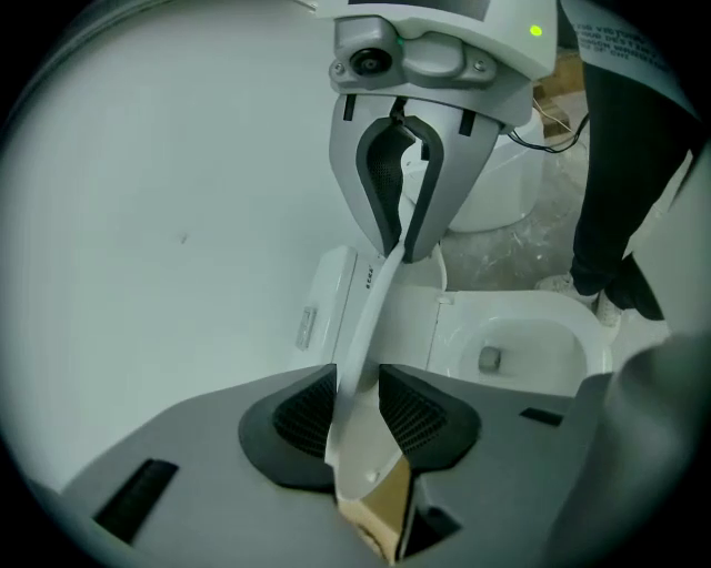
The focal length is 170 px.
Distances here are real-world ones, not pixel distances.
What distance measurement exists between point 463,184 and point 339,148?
7.9 centimetres

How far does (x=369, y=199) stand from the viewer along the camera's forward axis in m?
0.11

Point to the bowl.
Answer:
(522,356)

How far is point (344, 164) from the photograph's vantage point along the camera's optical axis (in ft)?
0.32

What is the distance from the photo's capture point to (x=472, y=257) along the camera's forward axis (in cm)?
79.1

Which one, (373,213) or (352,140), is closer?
(352,140)

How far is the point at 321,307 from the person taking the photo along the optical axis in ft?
1.07

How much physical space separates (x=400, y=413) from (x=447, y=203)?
0.12 metres

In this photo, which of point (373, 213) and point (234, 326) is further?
point (234, 326)

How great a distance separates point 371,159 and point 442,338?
43.4 cm

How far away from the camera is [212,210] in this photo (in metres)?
0.33

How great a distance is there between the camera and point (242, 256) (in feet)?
1.24

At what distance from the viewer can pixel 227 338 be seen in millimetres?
347

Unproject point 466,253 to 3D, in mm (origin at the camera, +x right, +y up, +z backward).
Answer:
(597, 168, -826)

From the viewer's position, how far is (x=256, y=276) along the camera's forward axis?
0.40m

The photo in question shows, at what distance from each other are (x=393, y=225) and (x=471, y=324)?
1.245 feet

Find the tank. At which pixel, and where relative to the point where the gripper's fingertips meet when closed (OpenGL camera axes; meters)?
(324, 301), offset (-0.072, 0.019, -0.216)

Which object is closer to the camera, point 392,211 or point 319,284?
point 392,211

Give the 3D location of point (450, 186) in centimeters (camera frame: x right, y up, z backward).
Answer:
(5.0, 5.3, -7.7)
